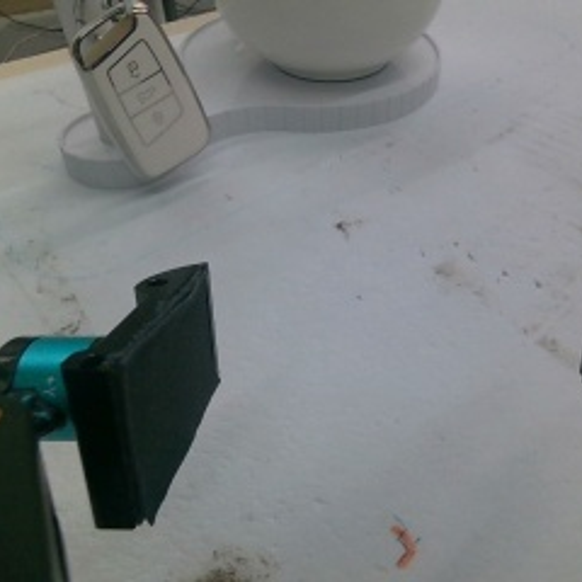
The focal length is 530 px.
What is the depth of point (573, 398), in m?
0.181
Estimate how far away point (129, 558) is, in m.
0.141
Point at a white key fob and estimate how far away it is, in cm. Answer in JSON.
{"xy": [144, 103], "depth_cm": 23.0}
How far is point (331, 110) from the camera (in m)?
0.293
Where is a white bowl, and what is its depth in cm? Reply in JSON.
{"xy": [326, 40], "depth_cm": 27.5}
